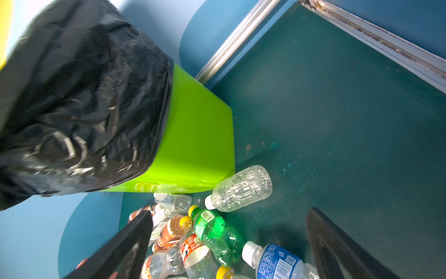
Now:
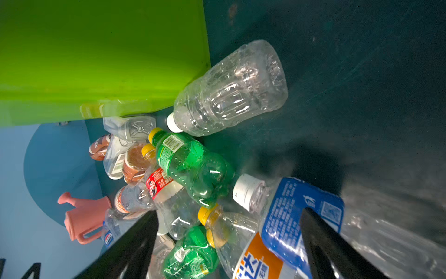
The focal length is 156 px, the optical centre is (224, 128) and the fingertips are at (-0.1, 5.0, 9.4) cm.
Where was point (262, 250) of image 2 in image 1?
out of view
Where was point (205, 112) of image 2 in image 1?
[231, 195]
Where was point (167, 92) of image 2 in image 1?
[207, 183]
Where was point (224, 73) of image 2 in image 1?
[241, 176]
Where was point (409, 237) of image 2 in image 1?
out of view
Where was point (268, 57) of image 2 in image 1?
[263, 172]
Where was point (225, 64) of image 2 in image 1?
[242, 173]
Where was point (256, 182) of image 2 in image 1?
[255, 246]
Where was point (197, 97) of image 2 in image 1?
[227, 186]
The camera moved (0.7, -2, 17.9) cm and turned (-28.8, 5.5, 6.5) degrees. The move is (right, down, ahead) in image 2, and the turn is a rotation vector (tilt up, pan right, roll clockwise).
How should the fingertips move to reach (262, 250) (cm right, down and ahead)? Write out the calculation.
Match in image 1: out of view, so can't triangulate
Estimated depth ~ 15.2 cm
Right of the camera ~ 3.7 cm
Down from the camera ~ 11.2 cm
From the fingertips = (right, down, depth) - fingertips = (3.7, 11.2, 15.2) - (-0.1, 5.0, 9.4) = (3.8, 6.2, 5.8) cm
Is that point where the fingertips would close? no
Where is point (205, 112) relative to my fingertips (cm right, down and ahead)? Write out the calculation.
Match in image 1: (231, 195)
Lens distortion: small, but non-square pixels can throw off triangulation
Estimated depth ~ 15.9 cm
Right of the camera = (x - centre x) * depth / focal length = (205 - 224) * 15.9 / 156 = -1.9 cm
Down from the camera = (y - centre y) * depth / focal length = (112 - 128) * 15.9 / 156 = -1.6 cm
From the fingertips = (right, down, depth) - fingertips = (-1.9, -1.6, 15.9) - (-0.1, 5.0, 9.4) = (-1.8, -6.6, 6.5) cm
Is that point where the fingertips would close? no
